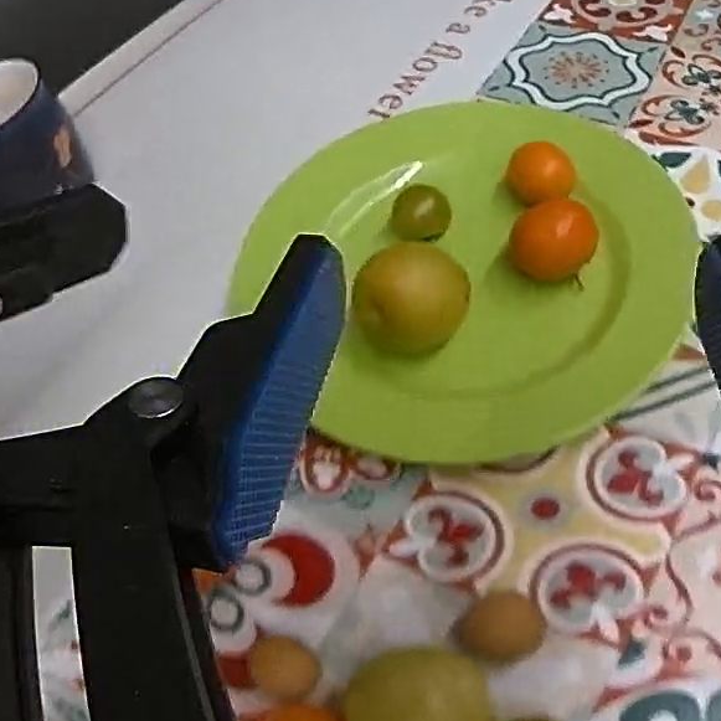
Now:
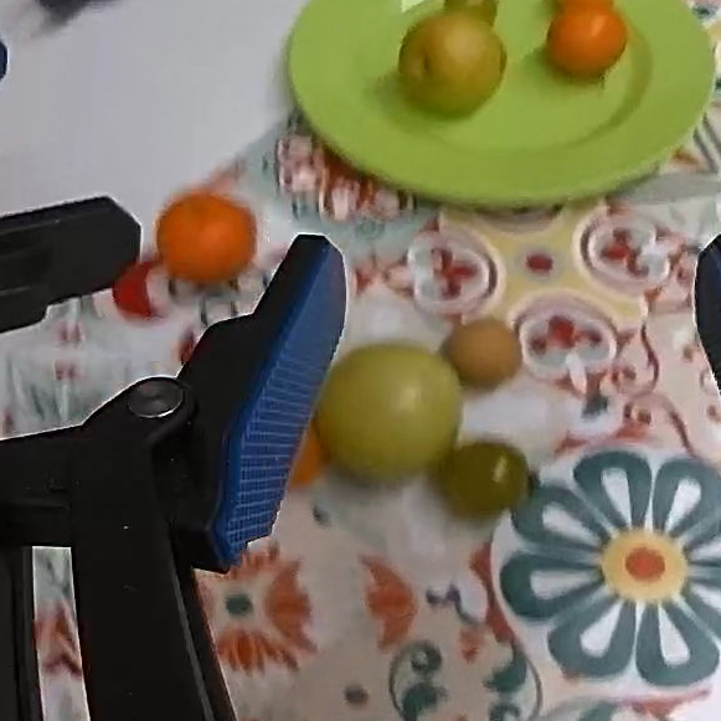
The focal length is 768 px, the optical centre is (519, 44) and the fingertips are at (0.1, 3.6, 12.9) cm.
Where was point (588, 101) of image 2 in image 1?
[568, 307]
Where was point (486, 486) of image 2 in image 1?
out of view
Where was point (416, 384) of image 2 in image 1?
[440, 691]
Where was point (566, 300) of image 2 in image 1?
[581, 547]
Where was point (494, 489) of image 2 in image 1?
out of view
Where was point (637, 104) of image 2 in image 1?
[621, 302]
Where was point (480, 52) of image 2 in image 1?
[439, 289]
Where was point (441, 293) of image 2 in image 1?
[447, 561]
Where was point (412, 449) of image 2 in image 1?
out of view
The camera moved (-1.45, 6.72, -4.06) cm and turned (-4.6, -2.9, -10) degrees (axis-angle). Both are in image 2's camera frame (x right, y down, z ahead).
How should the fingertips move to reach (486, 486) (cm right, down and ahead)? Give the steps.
In image 1: out of view, so can't triangulate
Estimated depth ≈ 21.4 cm
Right of the camera ≈ -1.0 cm
Down from the camera ≈ 14.0 cm
Offset = (right, down, depth) − fingertips = (-1.0, 14.0, 21.4) − (0.1, 3.6, 12.9) = (-1.1, 10.4, 8.5) cm
Between the fingers? no
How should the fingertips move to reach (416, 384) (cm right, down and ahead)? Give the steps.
In image 1: (440, 691)
Lens distortion: too large to triangulate
Estimated depth ≈ 21.8 cm
Right of the camera ≈ -3.2 cm
Down from the camera ≈ 10.4 cm
Offset = (right, down, depth) − fingertips = (-3.2, 10.4, 21.8) − (0.1, 3.6, 12.9) = (-3.3, 6.8, 8.9) cm
Between the fingers? no
